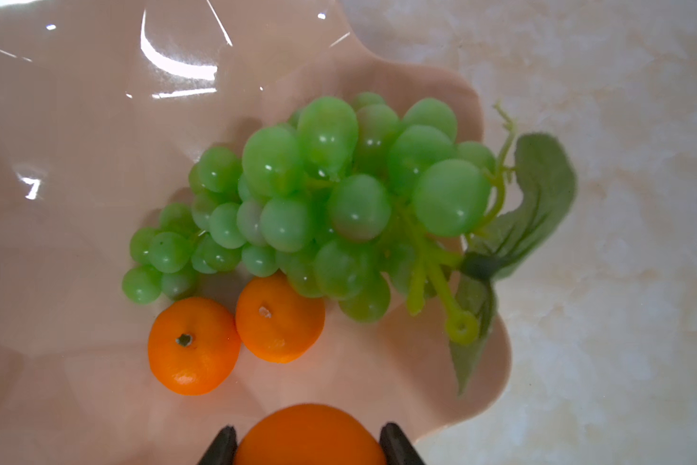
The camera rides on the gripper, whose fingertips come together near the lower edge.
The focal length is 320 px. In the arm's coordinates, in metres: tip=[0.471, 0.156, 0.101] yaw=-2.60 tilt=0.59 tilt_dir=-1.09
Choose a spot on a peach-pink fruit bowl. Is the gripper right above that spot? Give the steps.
Peach-pink fruit bowl: at (14, 236)
Where the gripper would land: (313, 446)
Offset right in the image: about -0.142 m
Offset up in the image: about 0.069 m
Image right, in the arm's axes = (cos(yaw), sin(yaw)) = (cos(-2.60), sin(-2.60)) = (-0.857, -0.516)
Image up, in the arm's axes = (-sin(yaw), cos(yaw)) = (0.516, -0.857)
Move = offset right * image right + offset up * image up = -0.142 * (-0.857, -0.516) + 0.069 * (0.516, -0.857) = (0.157, 0.014) m
Goal = tip + move = (0.471, 0.156) + (0.157, 0.014) = (0.628, 0.170) m
Distance to move = sqrt(0.157^2 + 0.014^2) = 0.158 m
Lined up (within 0.02 m)? 0.158 >= 0.02, so no
